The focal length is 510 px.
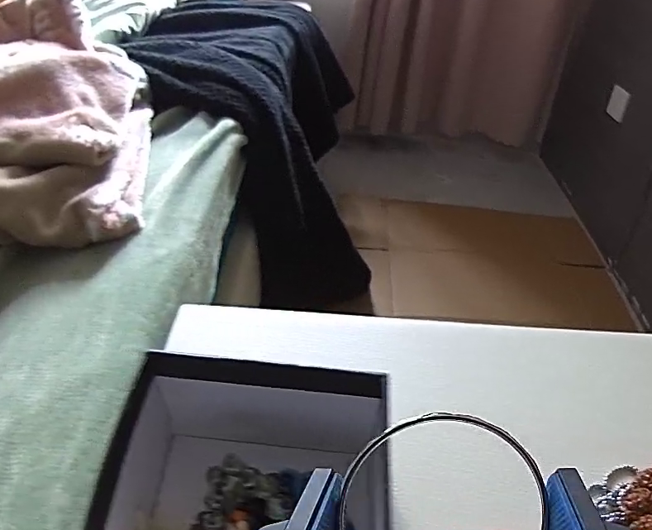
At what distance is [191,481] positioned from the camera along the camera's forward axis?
21.3 centimetres

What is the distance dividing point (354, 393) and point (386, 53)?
1386 millimetres

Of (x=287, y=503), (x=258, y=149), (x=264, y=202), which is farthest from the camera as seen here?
(x=264, y=202)

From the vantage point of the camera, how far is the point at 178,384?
8.14 inches

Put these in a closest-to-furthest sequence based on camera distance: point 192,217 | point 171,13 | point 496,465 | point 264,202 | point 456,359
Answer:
point 496,465 < point 456,359 < point 192,217 < point 264,202 < point 171,13

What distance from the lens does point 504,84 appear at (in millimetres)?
1460

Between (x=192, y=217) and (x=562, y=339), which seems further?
(x=192, y=217)

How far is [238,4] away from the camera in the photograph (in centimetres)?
104.9

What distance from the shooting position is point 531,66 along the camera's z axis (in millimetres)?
1394

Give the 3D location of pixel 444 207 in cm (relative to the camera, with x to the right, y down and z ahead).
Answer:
(30.8, -15.6, 131.3)

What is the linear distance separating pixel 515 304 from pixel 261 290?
20.93 inches

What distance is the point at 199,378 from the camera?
20.5 centimetres

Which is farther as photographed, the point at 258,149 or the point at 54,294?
the point at 258,149

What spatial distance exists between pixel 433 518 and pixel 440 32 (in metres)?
1.460

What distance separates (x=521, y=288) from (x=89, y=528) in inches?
40.93

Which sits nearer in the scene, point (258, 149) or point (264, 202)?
point (258, 149)

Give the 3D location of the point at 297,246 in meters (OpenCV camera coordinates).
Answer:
(-0.043, -0.028, 0.776)

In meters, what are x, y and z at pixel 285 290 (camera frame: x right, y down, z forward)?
(-0.067, 0.041, 0.839)

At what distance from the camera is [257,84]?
645 millimetres

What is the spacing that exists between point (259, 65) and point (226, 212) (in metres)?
0.316

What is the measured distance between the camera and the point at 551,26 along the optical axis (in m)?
1.305

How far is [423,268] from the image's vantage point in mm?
1095
